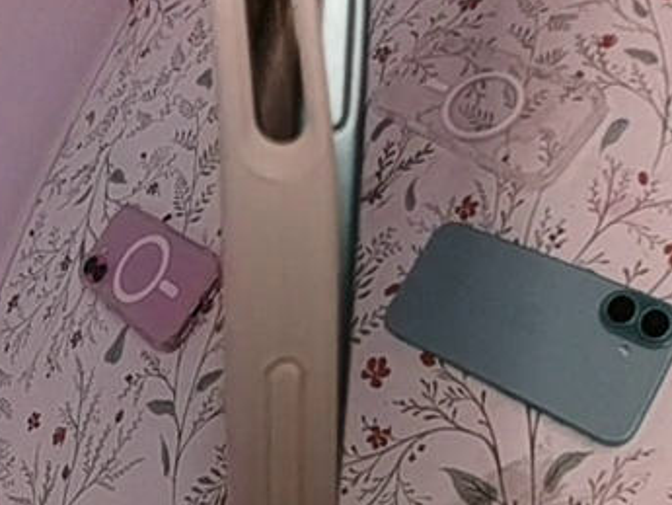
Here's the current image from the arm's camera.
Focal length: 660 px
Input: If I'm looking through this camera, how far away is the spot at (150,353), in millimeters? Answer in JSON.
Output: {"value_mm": 438}
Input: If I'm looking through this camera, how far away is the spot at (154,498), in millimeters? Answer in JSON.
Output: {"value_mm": 375}
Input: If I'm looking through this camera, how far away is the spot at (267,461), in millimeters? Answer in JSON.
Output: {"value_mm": 67}
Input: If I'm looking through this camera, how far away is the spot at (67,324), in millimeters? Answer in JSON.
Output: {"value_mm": 505}
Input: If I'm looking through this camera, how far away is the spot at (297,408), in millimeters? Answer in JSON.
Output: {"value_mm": 67}
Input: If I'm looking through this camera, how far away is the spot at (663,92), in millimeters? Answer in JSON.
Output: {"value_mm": 340}
